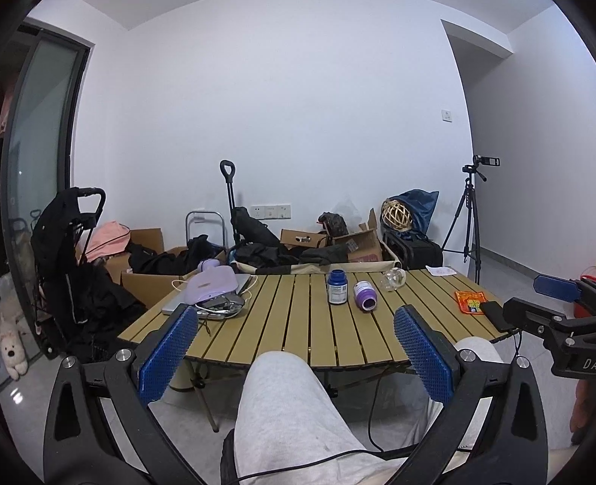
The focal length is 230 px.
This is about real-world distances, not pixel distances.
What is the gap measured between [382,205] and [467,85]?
4.443ft

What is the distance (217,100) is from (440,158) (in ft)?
5.151

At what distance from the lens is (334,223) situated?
1.313m

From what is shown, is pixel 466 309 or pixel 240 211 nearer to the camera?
pixel 466 309

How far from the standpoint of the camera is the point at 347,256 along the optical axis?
107.0 cm

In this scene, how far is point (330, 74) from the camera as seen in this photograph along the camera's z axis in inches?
48.42

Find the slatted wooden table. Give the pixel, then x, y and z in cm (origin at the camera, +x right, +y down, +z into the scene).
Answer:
[296,337], at (-0.3, 25.2, 58.1)

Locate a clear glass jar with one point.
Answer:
(392, 279)

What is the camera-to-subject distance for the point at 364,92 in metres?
1.249

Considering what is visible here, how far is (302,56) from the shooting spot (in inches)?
47.34

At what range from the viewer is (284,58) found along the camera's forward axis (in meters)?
1.209

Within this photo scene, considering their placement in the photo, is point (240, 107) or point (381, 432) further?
point (240, 107)

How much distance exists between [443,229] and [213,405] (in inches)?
69.43

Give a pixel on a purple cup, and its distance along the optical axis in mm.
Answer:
[363, 296], 651 mm

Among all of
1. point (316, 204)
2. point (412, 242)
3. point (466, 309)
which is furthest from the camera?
point (316, 204)

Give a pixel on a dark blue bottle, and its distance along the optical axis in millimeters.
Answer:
[338,287], 707 millimeters

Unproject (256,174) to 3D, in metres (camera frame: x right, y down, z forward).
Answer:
(-0.257, -0.425, 1.397)

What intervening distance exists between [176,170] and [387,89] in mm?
1540

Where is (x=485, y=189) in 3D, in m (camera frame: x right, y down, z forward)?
(1.753, -0.487, 1.598)

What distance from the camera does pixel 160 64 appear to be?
1.189m

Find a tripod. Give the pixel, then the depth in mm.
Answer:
[469, 220], 1143 mm

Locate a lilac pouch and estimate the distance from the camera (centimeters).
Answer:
(211, 287), 69.7 centimeters

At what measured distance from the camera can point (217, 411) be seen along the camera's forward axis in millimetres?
829
